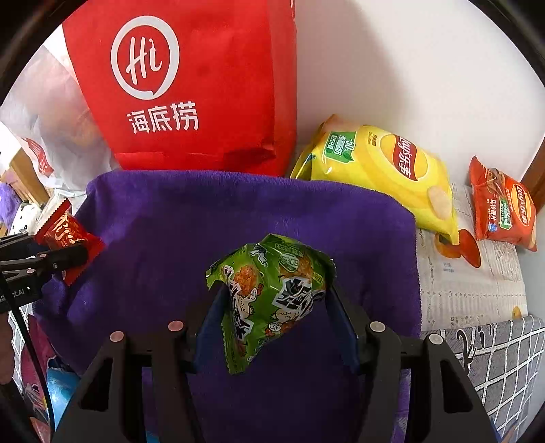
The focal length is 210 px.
The estimated depth of point [125, 108] from the camera is 14 cm.
Between point [246, 132] and point [402, 269], the one closer to the camera is point [402, 269].
When point [190, 131] and point [300, 108] are compared by distance to the camera, the closer is point [190, 131].
In the depth comparison of point [144, 285] and point [385, 118], the closer one is point [144, 285].
